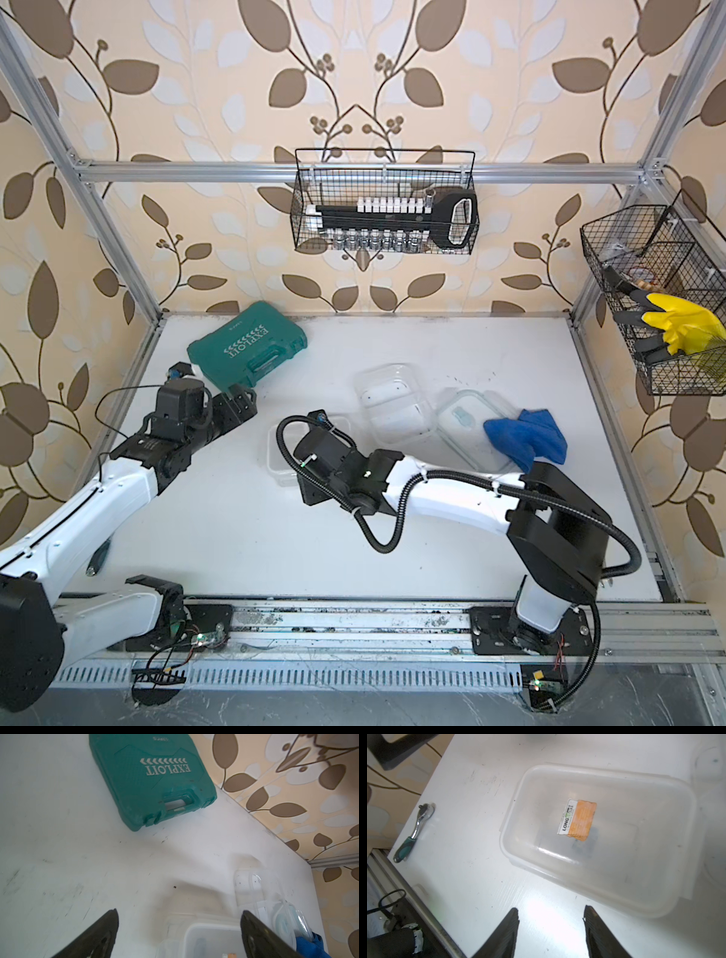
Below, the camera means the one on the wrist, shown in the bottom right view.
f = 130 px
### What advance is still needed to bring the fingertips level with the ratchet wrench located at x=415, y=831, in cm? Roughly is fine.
~24 cm

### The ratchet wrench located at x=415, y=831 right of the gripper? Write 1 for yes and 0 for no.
0

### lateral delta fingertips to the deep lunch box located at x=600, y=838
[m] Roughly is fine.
Right: 0.08 m

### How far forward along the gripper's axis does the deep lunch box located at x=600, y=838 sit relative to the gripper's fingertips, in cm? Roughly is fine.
~11 cm

